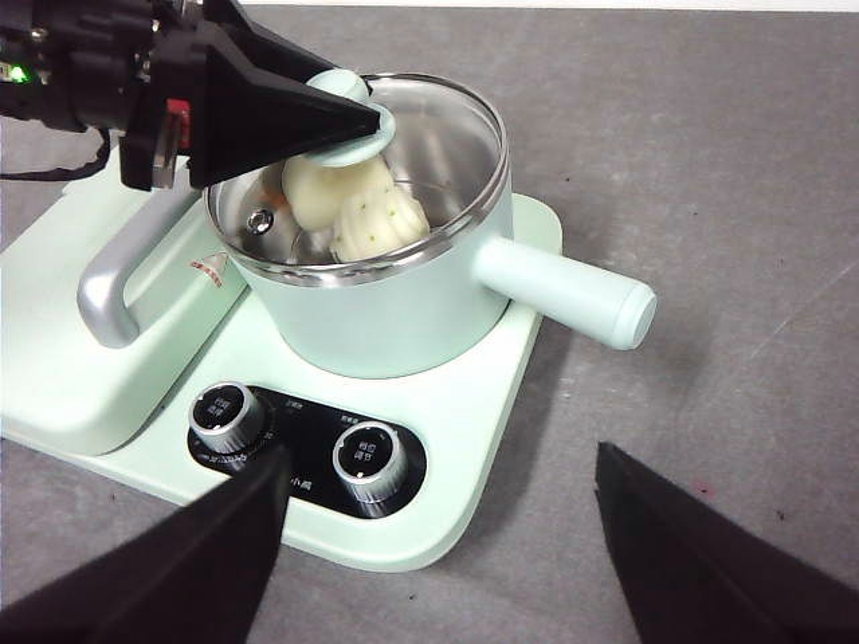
Tell me the width of the long straight green handle at [564, 290] in the real world. I need it in centimetres. Tell me briefly. That'd be about 3.0 cm.
What's the physical length of the long straight green handle at [564, 290]? I need it in centimetres. Tell me briefly. Looks like 8.6 cm.
Depth check: which is nearer the camera, the long straight green handle at [564, 290] or the smooth cream block-shaped bun at [324, 187]? Tell me briefly. The long straight green handle is in front.
I want to know how far the grey counter at [753, 161] is from the camera. I need it in centimetres. Tell me briefly. Maybe 48.4 cm.
How far into the scene is the mint-green cylindrical steamer pot at [389, 290], counting from the camera? I need it in centimetres. Tell me briefly. 28.3 cm.
